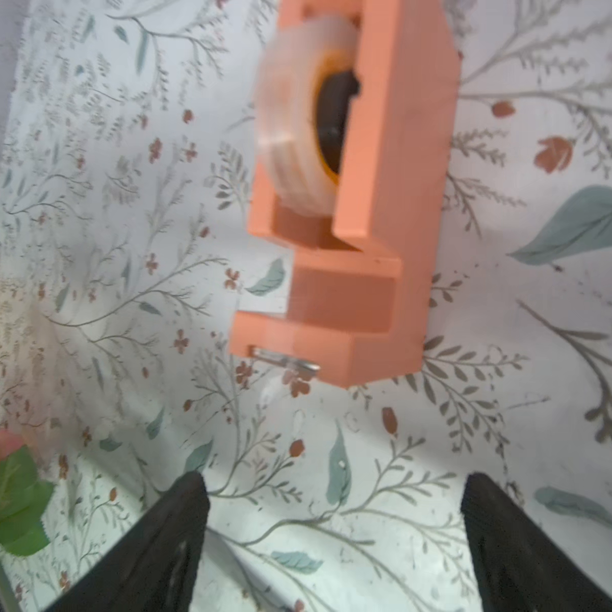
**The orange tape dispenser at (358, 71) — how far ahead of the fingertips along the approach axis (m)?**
Around 0.04 m forward.

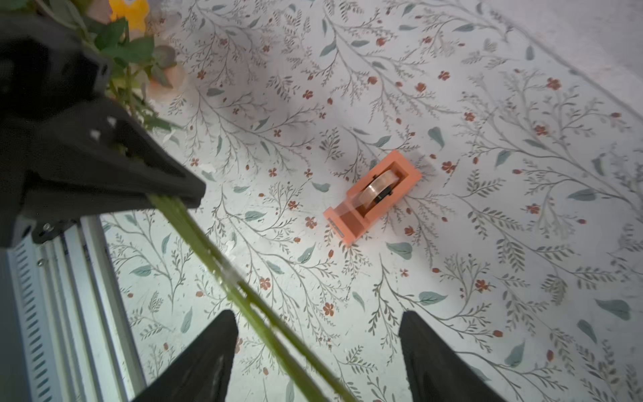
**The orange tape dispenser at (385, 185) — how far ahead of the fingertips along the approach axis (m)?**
Around 0.16 m forward.

